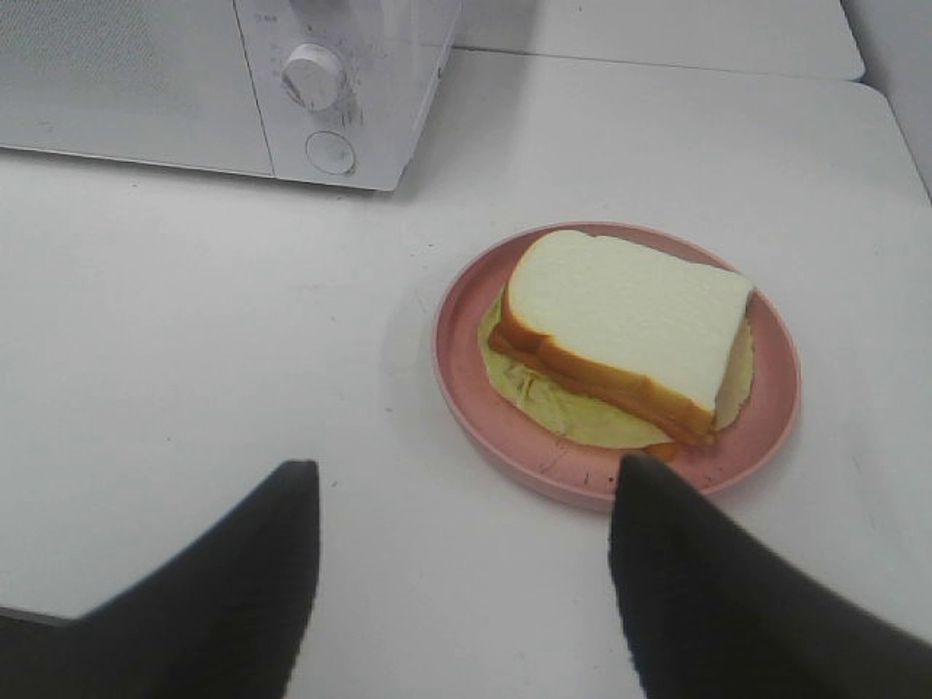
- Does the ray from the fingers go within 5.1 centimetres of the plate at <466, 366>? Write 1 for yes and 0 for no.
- 0
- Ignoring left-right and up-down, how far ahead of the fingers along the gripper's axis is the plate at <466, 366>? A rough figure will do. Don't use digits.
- twenty-nine centimetres
